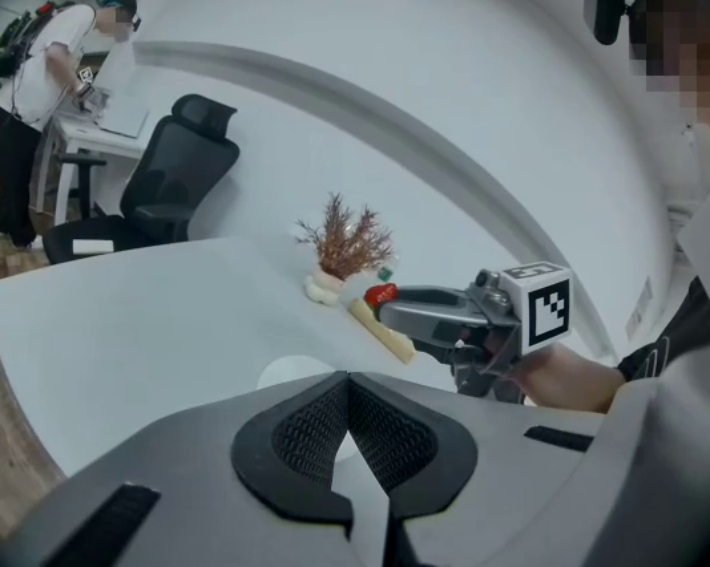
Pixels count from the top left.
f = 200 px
> How far is the plate @ (295, 371) from me, looking through this camera? Use cm. Roughly is fine.
Approximately 26 cm.
> Work out how far the strawberry @ (378, 292) is from the camera's viewpoint. Use cm. Roughly is fine.
Approximately 20 cm.
> Is the surface at (297, 368) or the black office chair @ (173, 182) the nearer one?
The surface at (297, 368).
> Now find how far the surface at (467, 130) is from the plate @ (295, 371). Use cm. Roughly is fine.
Approximately 101 cm.
